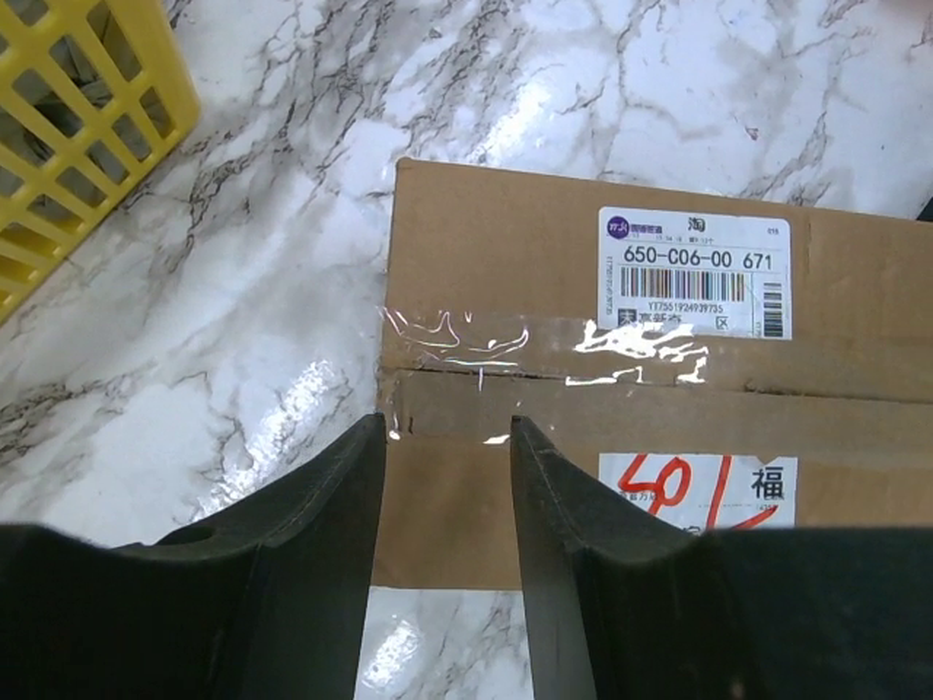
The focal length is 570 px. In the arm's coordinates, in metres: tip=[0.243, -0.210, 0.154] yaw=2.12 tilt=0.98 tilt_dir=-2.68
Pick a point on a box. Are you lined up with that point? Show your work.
Box: pixel (493, 336)
Spot straight below the gripper: (435, 425)
Offset right in the picture: about 0.020 m
Offset up in the picture: about 0.030 m
Picture right, in the arm's axes = (cos(yaw), sin(yaw)) = (cos(2.12), sin(2.12)) = (-0.522, 0.853)
Picture up, in the arm's axes = (-sin(yaw), cos(yaw)) = (-0.853, -0.522)
Move = offset right * picture right + offset up * picture up = 0.020 * (-0.522, 0.853) + 0.030 * (-0.853, -0.522) = (-0.036, 0.001) m
Target = tip + move = (0.243, -0.210) + (-0.036, 0.001) = (0.207, -0.209) m
Distance to move = sqrt((-0.036)^2 + 0.001^2) = 0.036 m
Lined up (within 0.02 m)? 0.036 >= 0.02, so no
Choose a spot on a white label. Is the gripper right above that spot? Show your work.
White label: pixel (710, 273)
Spot straight below the gripper: (435, 425)
Offset right in the picture: about 0.100 m
Offset up in the picture: about 0.054 m
Picture right, in the arm's axes = (cos(yaw), sin(yaw)) = (cos(2.12), sin(2.12)) = (-0.522, 0.853)
Picture up, in the arm's axes = (-sin(yaw), cos(yaw)) = (-0.853, -0.522)
Move = offset right * picture right + offset up * picture up = 0.100 * (-0.522, 0.853) + 0.054 * (-0.853, -0.522) = (-0.098, 0.057) m
Target = tip + move = (0.243, -0.210) + (-0.098, 0.057) = (0.145, -0.153) m
Distance to move = sqrt((-0.098)^2 + 0.057^2) = 0.113 m
Lined up (within 0.02 m)? 0.113 >= 0.02, so no
